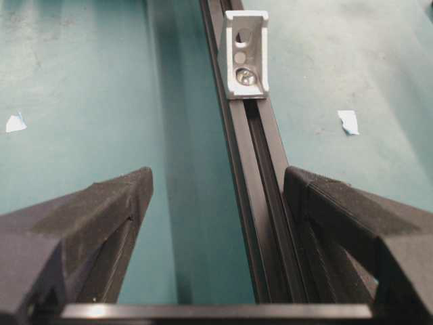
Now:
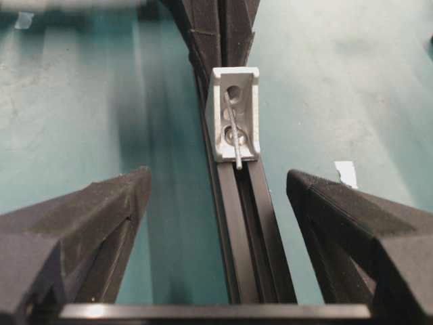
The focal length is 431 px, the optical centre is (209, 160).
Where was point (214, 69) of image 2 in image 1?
[226, 12]
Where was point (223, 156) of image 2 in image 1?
[235, 94]
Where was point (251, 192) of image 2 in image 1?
[260, 126]
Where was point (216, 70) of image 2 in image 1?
[229, 12]
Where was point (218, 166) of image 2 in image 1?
[230, 103]
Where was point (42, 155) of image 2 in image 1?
[65, 101]
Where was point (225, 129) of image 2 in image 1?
[236, 71]
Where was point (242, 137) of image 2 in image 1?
[252, 77]
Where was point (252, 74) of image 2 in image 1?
[261, 17]
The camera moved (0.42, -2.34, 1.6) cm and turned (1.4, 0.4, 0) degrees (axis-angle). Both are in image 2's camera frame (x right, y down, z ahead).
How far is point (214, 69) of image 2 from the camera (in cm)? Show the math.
In image 1: (226, 12)
Lens distortion: small
Without the rotation = (226, 12) rotated by (-1.4, -0.4, 0) degrees = (223, 24)
Shift in y = 24 - 69 = -45 px
Pixels from centre = 24 - 160 = -136 px
Depth = (focal length * move down - pixels from centre * move ahead) / shift = (431 * (-2.34) - (-136) * 1.6) / (-45) = (-1008.54 - (-217.6)) / (-45) = -790.94 / (-45) = 17.6 cm
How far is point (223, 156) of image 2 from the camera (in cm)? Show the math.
In image 1: (235, 94)
Lens distortion: small
Without the rotation = (235, 94) rotated by (-1.4, -0.4, 0) degrees = (232, 105)
Shift in y = 105 - 156 = -51 px
Pixels from centre = 105 - 160 = -55 px
Depth = (focal length * move down - pixels from centre * move ahead) / shift = (431 * (-2.34) - (-55) * 1.6) / (-51) = (-1008.54 - (-88)) / (-51) = -920.54 / (-51) = 18.0 cm
